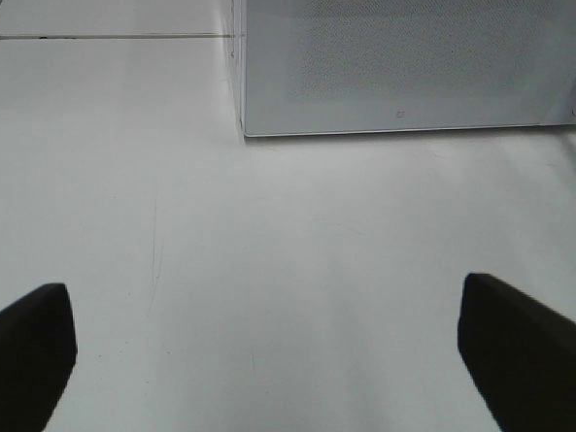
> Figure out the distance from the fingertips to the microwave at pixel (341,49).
400 mm in a straight line.
